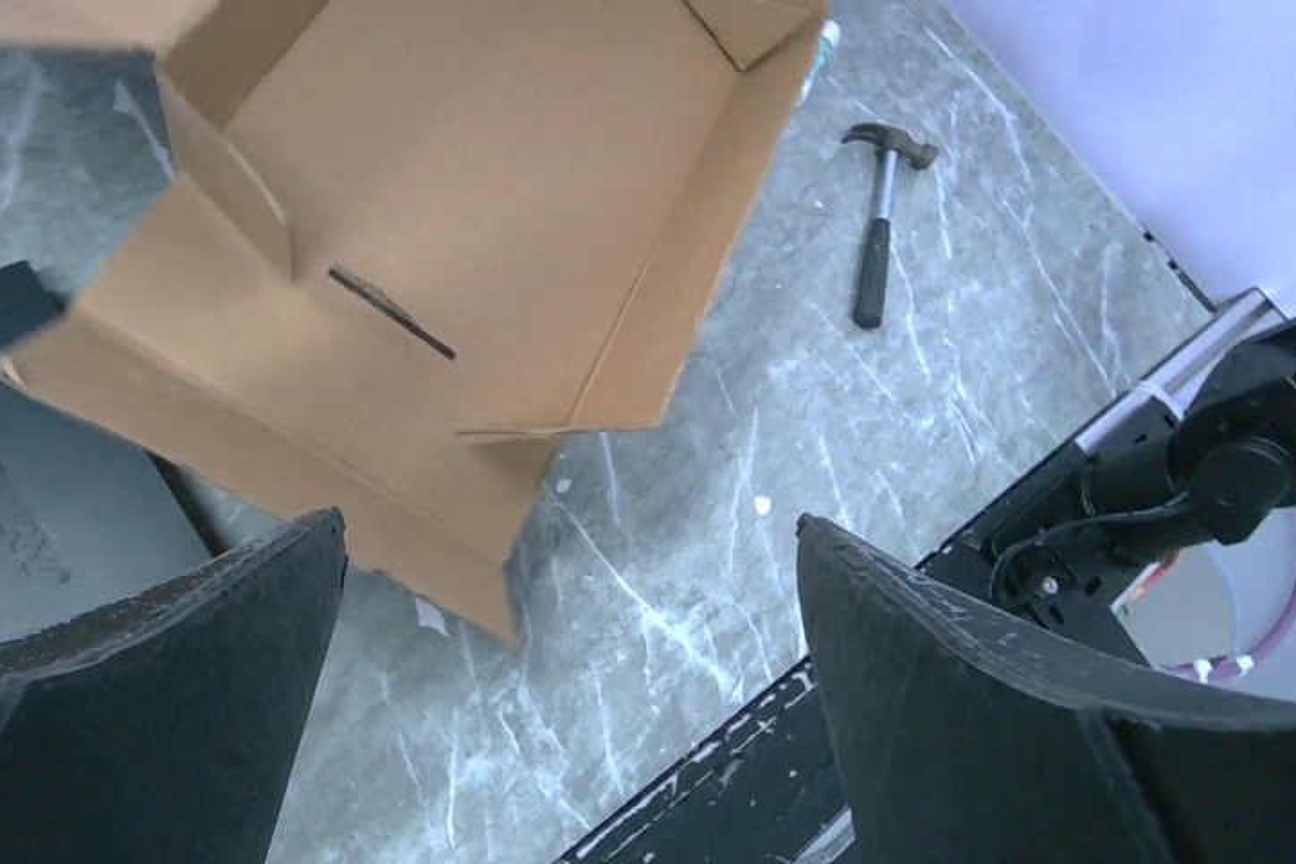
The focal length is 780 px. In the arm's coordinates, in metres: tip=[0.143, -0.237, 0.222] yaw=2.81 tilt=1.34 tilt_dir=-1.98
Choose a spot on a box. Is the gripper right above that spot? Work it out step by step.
Box: pixel (398, 296)
Where the gripper would land: (433, 676)
Offset right in the image ~ -0.037 m
Offset up in the image ~ 0.138 m
Image right, in the arm's axes = (cos(yaw), sin(yaw)) = (cos(2.81), sin(2.81)) = (-0.946, 0.326)
Image up, in the arm's axes = (-sin(yaw), cos(yaw)) = (-0.326, -0.946)
Move = offset right * image right + offset up * image up = -0.037 * (-0.946, 0.326) + 0.138 * (-0.326, -0.946) = (-0.010, -0.143) m
New position = tip + move = (0.143, -0.237) + (-0.010, -0.143) = (0.133, -0.380) m
Length of the move = sqrt((-0.010)**2 + (-0.143)**2) = 0.143 m
Lined up (within 0.02 m)? 0.143 >= 0.02, so no
